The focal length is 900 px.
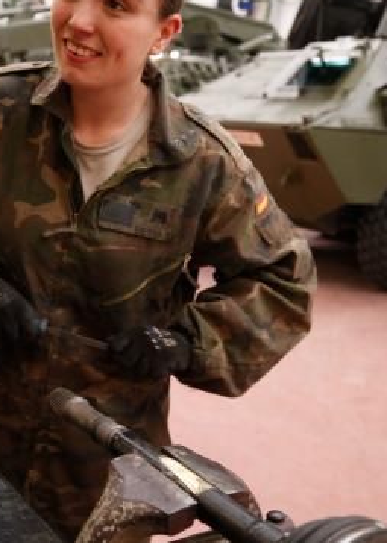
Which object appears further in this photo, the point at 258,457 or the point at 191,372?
the point at 258,457

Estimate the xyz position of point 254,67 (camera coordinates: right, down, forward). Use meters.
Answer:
(0.46, -1.56, 7.04)

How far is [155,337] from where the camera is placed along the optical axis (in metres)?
1.56

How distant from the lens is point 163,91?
1702 millimetres

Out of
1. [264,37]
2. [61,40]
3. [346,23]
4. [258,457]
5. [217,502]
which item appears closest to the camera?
[217,502]

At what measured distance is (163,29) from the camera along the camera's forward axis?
5.26 feet

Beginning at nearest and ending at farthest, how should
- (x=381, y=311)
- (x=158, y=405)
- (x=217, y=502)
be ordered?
(x=217, y=502)
(x=158, y=405)
(x=381, y=311)

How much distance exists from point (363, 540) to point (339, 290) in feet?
17.8

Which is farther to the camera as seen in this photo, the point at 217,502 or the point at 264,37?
the point at 264,37

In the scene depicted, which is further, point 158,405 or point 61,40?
point 158,405

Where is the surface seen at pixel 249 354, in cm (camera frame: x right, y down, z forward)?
(10, 15, 168)

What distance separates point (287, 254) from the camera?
5.70 feet

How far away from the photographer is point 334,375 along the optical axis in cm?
433

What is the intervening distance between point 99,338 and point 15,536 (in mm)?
518

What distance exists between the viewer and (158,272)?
1.70m

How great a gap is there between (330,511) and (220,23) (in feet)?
24.1

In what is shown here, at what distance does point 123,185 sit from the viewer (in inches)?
64.3

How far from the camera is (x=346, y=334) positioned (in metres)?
5.06

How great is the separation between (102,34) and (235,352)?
61 cm

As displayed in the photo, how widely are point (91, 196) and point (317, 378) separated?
2817mm

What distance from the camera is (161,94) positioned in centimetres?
170

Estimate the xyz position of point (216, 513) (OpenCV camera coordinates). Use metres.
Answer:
(0.03, 0.26, 0.97)

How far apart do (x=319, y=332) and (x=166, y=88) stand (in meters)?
3.49
